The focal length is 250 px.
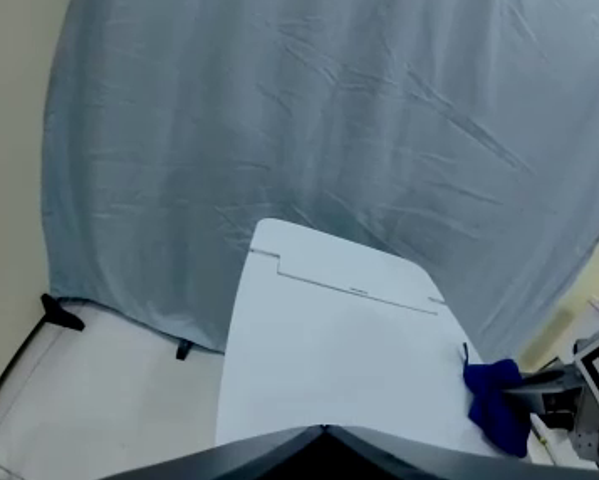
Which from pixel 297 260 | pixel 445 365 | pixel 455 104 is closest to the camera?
pixel 445 365

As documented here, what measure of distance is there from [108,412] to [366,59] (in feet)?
3.296

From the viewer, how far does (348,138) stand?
55.4 cm

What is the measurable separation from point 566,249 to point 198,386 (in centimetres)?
126.1

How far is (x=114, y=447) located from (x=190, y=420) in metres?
0.195

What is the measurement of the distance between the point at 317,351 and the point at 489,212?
2.008 ft

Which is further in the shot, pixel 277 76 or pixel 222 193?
pixel 222 193

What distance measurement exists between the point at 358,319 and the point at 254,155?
16.71 inches

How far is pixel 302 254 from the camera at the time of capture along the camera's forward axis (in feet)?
1.515

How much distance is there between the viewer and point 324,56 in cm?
50.4

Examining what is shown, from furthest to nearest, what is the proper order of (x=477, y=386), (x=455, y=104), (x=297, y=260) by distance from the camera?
(x=455, y=104)
(x=297, y=260)
(x=477, y=386)

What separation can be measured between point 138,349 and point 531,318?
1.343m

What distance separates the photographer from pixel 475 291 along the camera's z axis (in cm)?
65.1

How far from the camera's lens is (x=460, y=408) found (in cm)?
24.4

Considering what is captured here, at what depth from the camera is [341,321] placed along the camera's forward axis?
0.337 metres

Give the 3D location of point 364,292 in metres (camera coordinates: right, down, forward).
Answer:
(0.111, 0.089, 0.414)

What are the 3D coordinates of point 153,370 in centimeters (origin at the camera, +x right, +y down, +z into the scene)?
(-42.1, 34.5, 60.8)

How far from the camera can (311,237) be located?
0.529m

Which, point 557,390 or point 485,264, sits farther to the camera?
point 485,264

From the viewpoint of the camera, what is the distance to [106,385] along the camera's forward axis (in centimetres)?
51.8

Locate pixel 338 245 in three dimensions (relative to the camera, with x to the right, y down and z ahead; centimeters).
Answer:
(8.2, 1.1, 53.6)

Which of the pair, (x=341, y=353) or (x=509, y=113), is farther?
(x=509, y=113)

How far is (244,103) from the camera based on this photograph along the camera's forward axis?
54.2 cm
